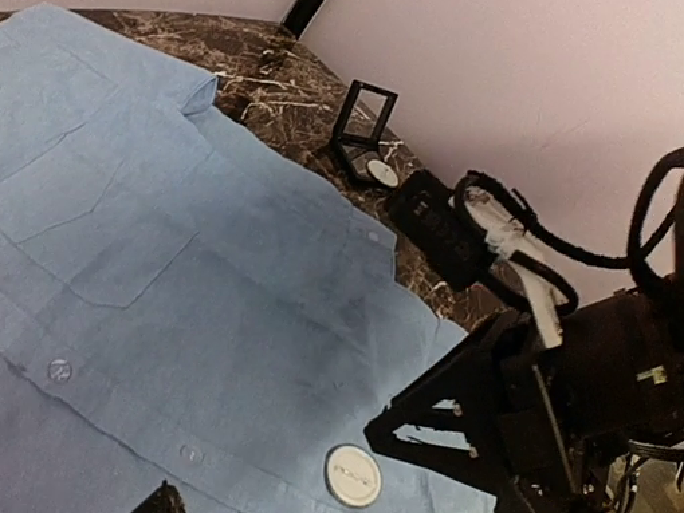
**Tapping the shirt near (153, 303) on its right edge sends it which way, away from the centre or toward the centre of the image?**
away from the centre

**Is it false that the shirt near (153, 303) sits right of the photo's centre?**
yes

